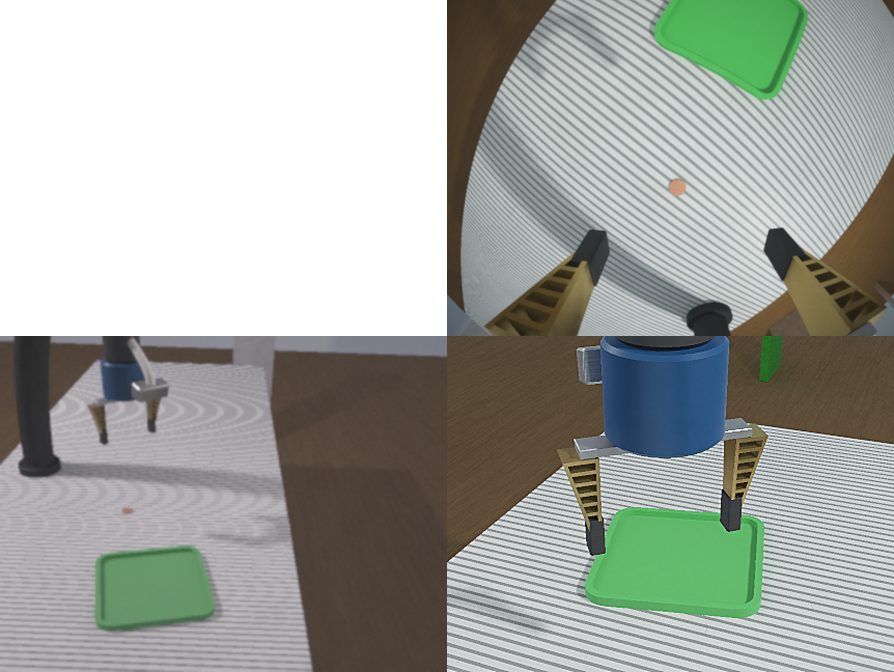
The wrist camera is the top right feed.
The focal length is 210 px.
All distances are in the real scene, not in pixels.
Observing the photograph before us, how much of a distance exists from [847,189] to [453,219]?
244.6 centimetres

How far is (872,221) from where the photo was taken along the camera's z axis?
107.4 centimetres

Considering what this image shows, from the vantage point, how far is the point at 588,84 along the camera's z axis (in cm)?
23.1

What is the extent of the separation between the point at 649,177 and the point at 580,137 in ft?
0.34

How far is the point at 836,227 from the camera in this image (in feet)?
0.94

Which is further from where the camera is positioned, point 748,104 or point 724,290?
point 724,290

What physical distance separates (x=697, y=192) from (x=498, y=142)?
1.037 feet

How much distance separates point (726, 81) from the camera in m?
0.23

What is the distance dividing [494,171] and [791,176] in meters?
0.47

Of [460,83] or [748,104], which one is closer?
[748,104]

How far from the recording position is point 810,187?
265 millimetres

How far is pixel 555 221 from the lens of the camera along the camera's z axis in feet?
0.91

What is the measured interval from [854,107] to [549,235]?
0.54 metres

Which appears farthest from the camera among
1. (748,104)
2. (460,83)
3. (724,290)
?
(460,83)

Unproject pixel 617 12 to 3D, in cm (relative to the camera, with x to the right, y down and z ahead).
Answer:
(-6.7, -19.9, 20.8)

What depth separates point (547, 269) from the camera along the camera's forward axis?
0.999 feet

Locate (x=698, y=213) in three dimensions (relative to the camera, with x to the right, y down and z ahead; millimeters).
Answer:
(38, 62, 273)

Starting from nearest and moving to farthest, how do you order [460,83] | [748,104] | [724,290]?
[748,104], [724,290], [460,83]

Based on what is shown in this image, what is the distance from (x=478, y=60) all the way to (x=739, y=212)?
161.7 centimetres

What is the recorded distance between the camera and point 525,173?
26.0 cm

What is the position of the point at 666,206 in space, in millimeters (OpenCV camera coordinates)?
(-5, 51, 270)

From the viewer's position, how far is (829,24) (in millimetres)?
201
